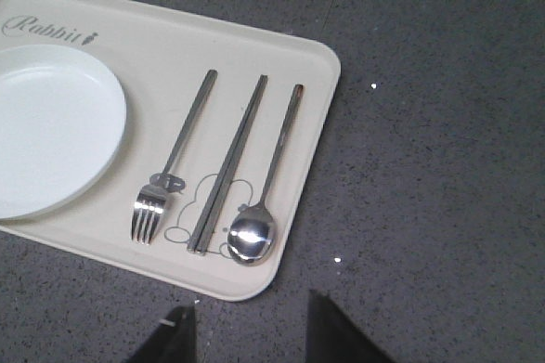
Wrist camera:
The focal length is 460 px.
Is the spoon within 4 cm of the gripper's line of approach?
[A] Yes [B] No
B
Shift the hand to face the tray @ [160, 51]: how much over and up or down?
[A] left by 9 cm, down by 6 cm [B] right by 9 cm, up by 6 cm [C] left by 9 cm, up by 6 cm [D] right by 9 cm, down by 6 cm
C
I want to know the distance between the gripper fingertips and the fork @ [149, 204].
[A] 27 cm [B] 45 cm
A
From this vantage point, how far off is the round white plate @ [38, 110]?
[A] 76 cm [B] 42 cm
B
how far left or right do the fingers have to go to be in line with the round white plate
[A] right by 19 cm [B] left by 19 cm
B
How far in front of the tool tip does the tray sit along the approach axis, ignoring sideways offset?
[A] 79 cm [B] 164 cm [C] 38 cm [D] 341 cm
C
How far ahead of your fingertips is the spoon, counting only the way the gripper faces?
[A] 23 cm [B] 40 cm
A
